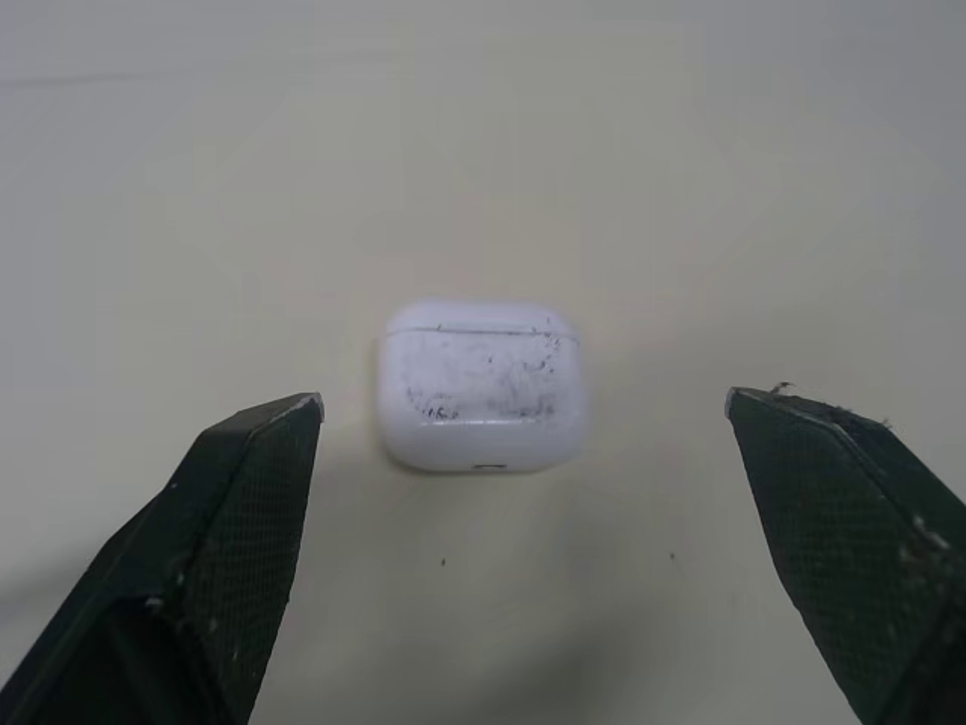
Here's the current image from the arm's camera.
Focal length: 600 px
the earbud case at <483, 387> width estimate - 4.9cm.
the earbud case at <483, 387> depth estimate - 13.6cm.
